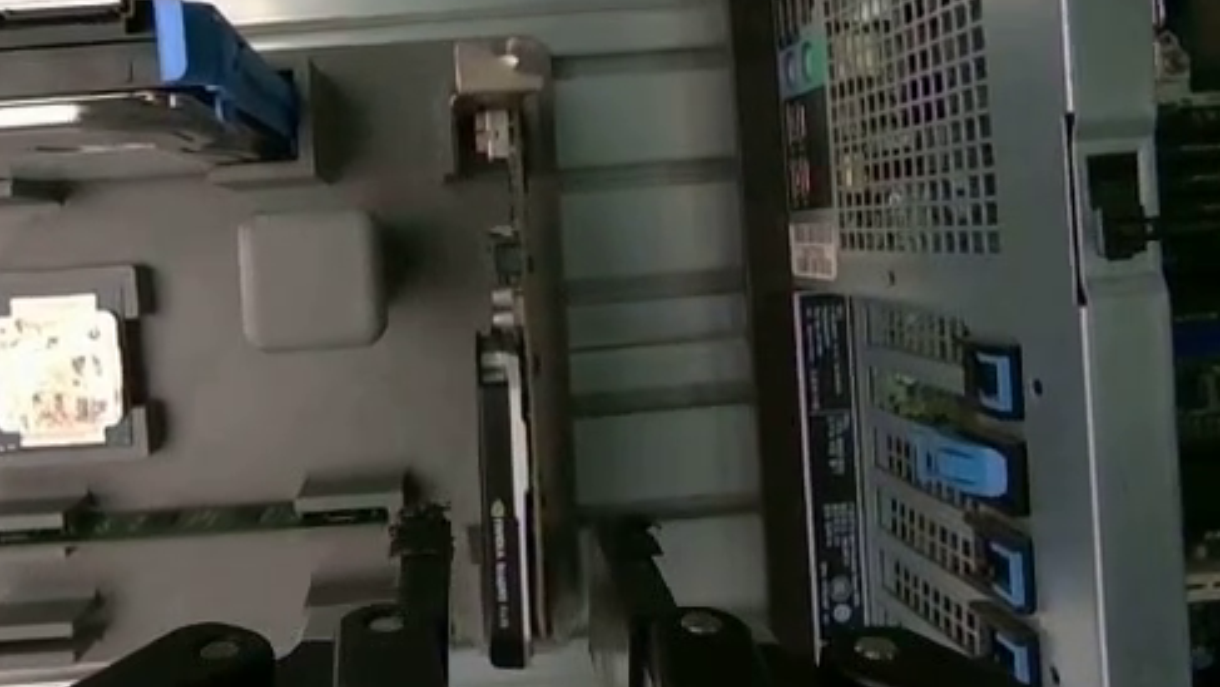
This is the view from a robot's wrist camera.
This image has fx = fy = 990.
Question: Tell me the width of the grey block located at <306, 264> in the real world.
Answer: A grasp on the grey block located at <306, 264> requires a jaw opening of about 1.1 inches.

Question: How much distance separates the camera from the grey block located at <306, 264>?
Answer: The grey block located at <306, 264> lies at roughly 7.9 inches from the camera.

